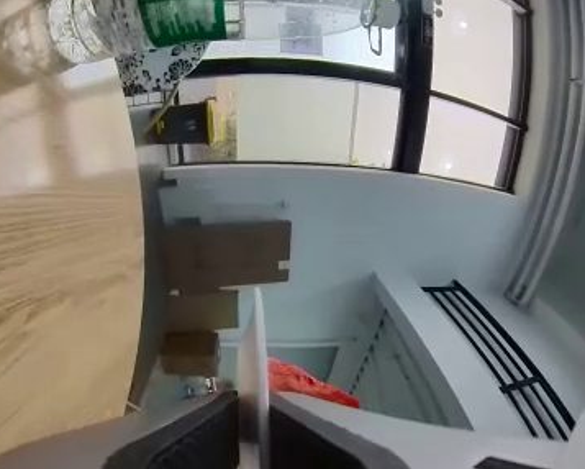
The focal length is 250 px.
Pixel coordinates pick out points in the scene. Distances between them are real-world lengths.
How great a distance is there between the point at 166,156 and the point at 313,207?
59.86 inches

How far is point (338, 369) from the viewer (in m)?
3.38

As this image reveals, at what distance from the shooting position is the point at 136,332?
0.29 meters

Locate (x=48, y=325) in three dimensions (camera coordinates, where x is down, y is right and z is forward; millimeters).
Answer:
(68, -194, 131)

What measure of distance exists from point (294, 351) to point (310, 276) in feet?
4.07

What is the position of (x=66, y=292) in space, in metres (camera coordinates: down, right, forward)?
(0.046, -0.199, 0.160)

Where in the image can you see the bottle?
(140, 9)

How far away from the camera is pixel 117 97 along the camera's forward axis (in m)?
0.26

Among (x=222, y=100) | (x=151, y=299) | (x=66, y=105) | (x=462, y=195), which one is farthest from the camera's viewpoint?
(x=462, y=195)

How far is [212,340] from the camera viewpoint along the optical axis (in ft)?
8.98

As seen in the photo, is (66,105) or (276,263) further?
(276,263)

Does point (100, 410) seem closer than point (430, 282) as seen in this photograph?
Yes

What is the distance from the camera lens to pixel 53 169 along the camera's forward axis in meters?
0.15

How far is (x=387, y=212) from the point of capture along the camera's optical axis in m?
2.58

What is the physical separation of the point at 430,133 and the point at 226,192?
231.3 centimetres

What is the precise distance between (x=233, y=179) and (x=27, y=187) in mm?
2209

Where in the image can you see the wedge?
[253,443]

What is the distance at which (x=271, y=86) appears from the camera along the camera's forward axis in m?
2.27

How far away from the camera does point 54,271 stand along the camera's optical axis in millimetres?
149
